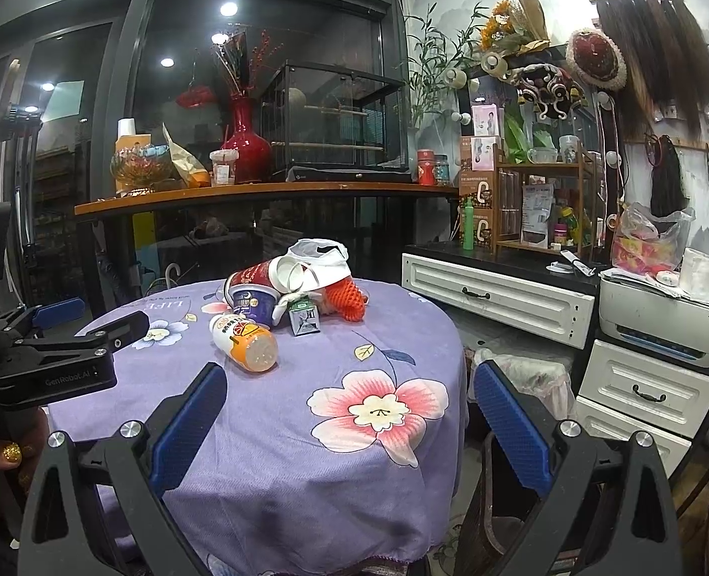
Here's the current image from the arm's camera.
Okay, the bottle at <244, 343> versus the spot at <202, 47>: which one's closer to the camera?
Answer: bottle at <244, 343>
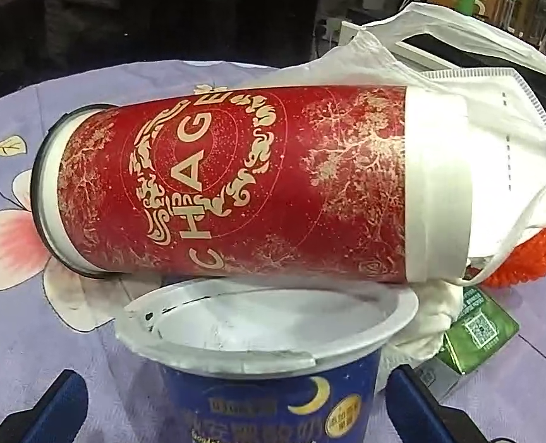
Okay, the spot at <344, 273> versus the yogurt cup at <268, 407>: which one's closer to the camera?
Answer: yogurt cup at <268, 407>
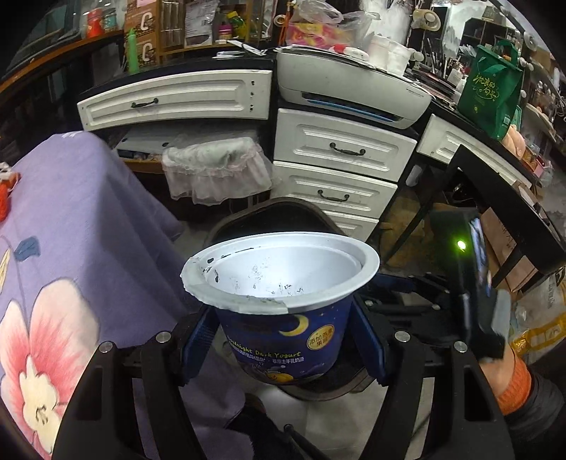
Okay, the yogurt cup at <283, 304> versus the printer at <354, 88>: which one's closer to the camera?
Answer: yogurt cup
